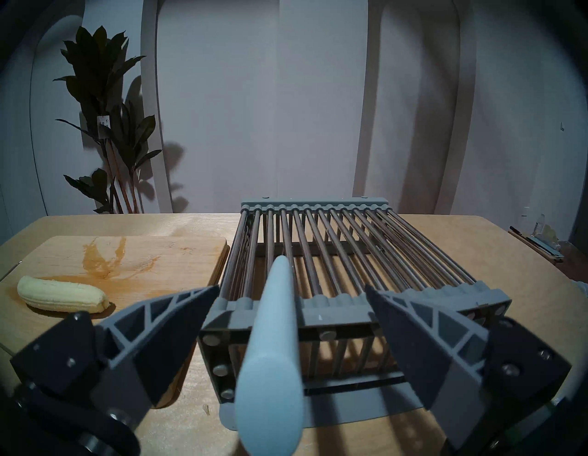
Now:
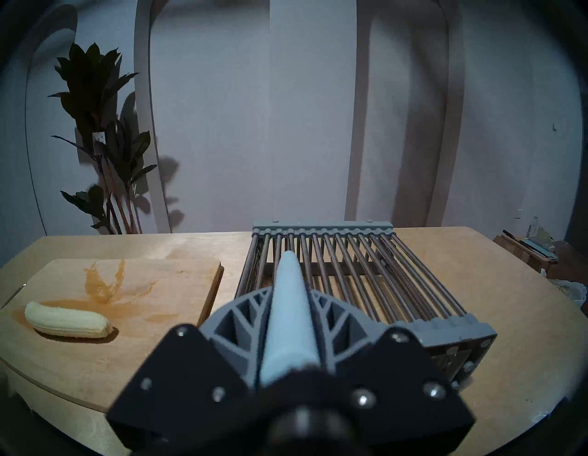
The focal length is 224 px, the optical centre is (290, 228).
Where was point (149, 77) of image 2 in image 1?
[155, 61]
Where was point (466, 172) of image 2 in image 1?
[474, 167]
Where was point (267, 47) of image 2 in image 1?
[277, 33]
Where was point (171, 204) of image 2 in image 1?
[175, 191]
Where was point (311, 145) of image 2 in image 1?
[319, 134]
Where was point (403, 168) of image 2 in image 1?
[411, 161]
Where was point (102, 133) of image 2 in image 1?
[107, 117]
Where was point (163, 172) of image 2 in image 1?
[168, 158]
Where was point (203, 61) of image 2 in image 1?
[210, 46]
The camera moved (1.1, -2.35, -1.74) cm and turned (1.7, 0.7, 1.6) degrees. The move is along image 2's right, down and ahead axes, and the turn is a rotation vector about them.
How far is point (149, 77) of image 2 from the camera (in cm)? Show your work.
In image 1: (155, 61)
Lens distortion: too large to triangulate
Depth by eye: about 125.4 cm
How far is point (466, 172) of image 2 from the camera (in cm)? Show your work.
In image 1: (474, 167)
Lens distortion: too large to triangulate
Depth by eye: about 146.5 cm
